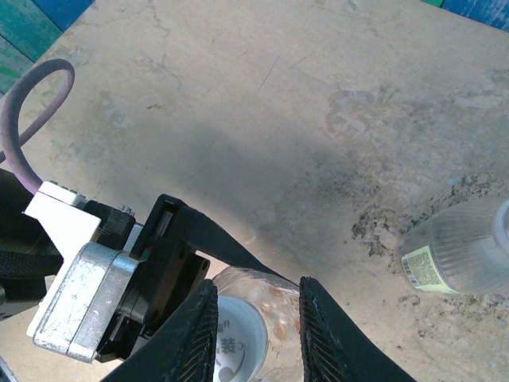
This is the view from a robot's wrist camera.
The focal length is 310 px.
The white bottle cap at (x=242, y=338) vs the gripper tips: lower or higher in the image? lower
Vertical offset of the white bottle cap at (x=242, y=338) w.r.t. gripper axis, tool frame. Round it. 3 cm down
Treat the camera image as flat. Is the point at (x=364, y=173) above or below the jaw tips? above
